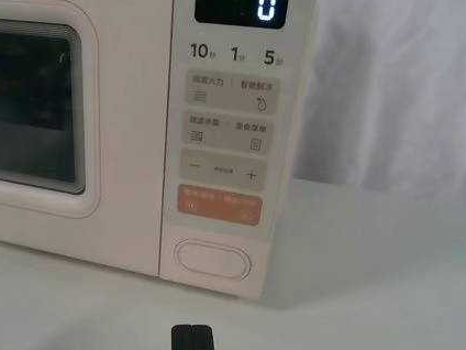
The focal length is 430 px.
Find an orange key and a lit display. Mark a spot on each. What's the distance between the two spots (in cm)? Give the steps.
Orange key: pixel (221, 204), depth ≈ 30.3 cm
Lit display: pixel (242, 2), depth ≈ 24.6 cm
Offset in the image plane ≈ 11.7 cm
Depth offset = 30.3 - 24.6 = 5.7 cm
Distance = √(offset in the image plane² + depth offset²) = √(11.7² + 5.7²) = 13.0 cm
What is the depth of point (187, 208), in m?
0.312
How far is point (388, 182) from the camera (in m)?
0.619
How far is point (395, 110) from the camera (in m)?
0.582
